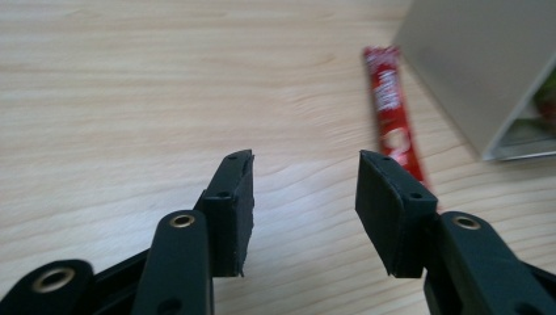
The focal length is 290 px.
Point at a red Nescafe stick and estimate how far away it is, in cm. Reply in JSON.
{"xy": [380, 57], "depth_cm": 21.1}
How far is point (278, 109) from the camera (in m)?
0.180
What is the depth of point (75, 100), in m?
0.159
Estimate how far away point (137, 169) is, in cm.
14.1
